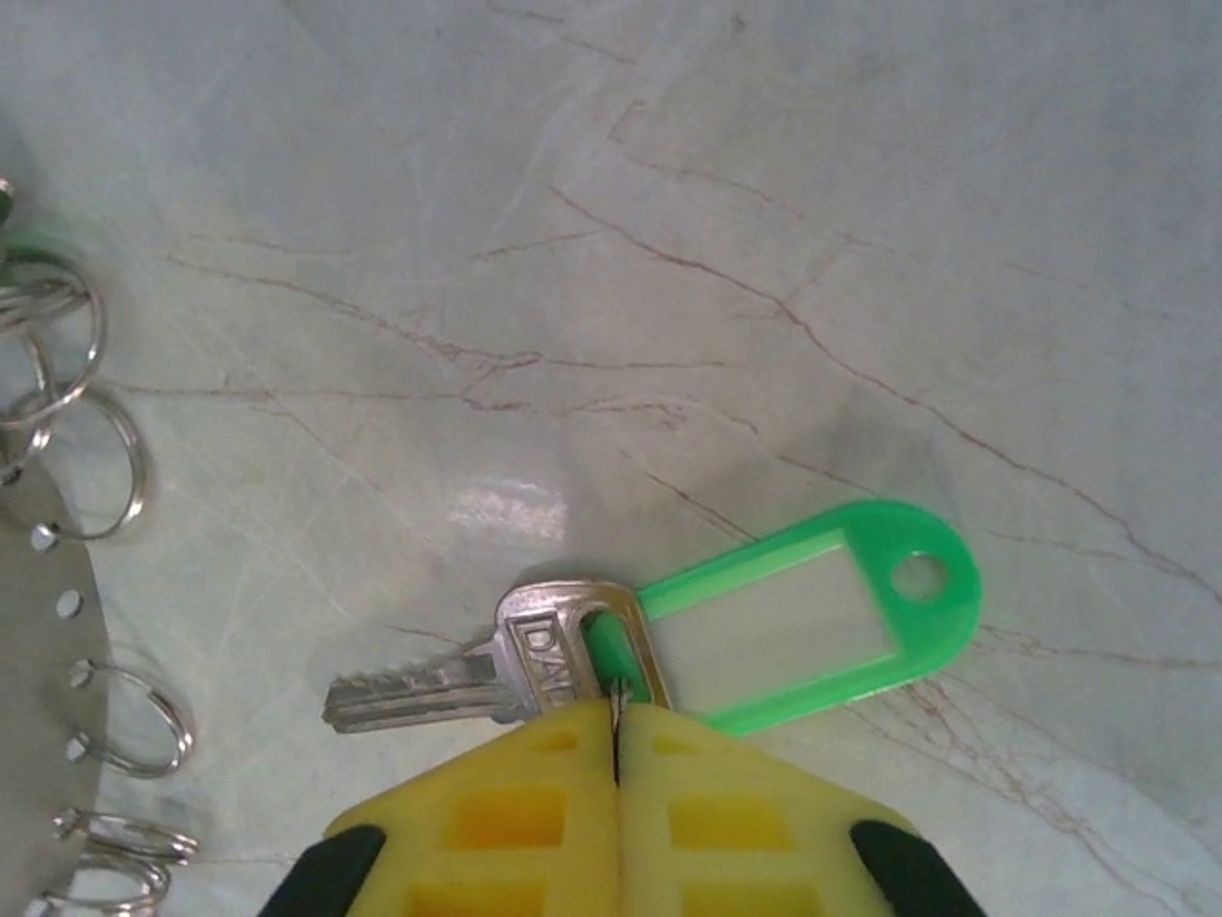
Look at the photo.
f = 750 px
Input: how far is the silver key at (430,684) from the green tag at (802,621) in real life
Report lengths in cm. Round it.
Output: 5 cm
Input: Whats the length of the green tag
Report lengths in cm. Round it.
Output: 4 cm
